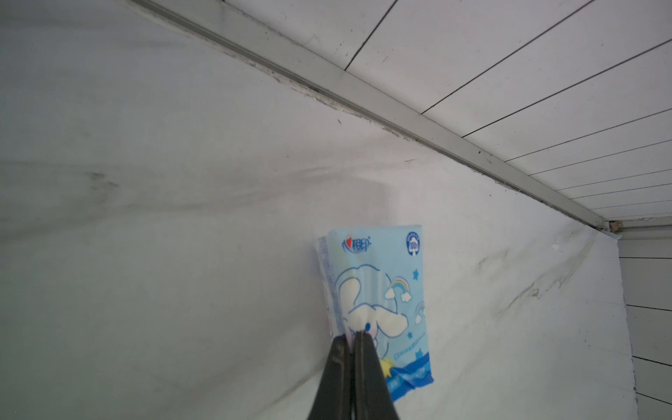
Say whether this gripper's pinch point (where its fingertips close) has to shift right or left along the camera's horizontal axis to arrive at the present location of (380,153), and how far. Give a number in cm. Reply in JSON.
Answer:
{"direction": "right", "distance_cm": 2.0}

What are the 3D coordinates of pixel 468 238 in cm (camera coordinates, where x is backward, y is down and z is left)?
(-18.1, 1.9, -9.2)

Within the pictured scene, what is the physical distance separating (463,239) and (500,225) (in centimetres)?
5.7

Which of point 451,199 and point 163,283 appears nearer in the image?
point 163,283

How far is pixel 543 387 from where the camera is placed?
20.7cm

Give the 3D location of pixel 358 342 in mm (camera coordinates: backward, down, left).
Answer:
(-85, 44, -4)

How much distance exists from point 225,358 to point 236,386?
0.011 meters

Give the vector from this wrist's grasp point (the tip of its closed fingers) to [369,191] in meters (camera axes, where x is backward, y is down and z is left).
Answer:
(-0.041, -0.061, -0.013)

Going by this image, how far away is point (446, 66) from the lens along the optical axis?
5.63 inches

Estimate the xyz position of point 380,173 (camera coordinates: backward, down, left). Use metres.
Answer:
(-0.144, -0.021, -0.020)

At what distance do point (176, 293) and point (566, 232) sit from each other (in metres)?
0.378

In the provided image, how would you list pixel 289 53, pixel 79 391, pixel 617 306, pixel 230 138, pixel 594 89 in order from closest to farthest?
pixel 79 391
pixel 230 138
pixel 289 53
pixel 594 89
pixel 617 306

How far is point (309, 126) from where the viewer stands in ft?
0.404

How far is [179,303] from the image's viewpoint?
84mm

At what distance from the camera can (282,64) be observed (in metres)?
0.123

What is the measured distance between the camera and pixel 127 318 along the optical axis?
7.7 cm

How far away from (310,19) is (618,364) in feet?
1.719

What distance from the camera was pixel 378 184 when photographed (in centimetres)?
14.1

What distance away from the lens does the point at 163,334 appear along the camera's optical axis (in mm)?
81

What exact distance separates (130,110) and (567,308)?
38.4 cm

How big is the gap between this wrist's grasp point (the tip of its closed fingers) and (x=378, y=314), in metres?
0.016

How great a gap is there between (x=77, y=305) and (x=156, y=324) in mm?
21

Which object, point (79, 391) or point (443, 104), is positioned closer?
point (79, 391)

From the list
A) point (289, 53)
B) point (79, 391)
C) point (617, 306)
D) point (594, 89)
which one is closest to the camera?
point (79, 391)

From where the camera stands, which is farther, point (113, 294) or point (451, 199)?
point (451, 199)

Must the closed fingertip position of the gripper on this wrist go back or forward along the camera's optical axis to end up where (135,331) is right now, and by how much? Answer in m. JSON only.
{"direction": "back", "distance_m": 0.018}

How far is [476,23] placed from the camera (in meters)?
0.120
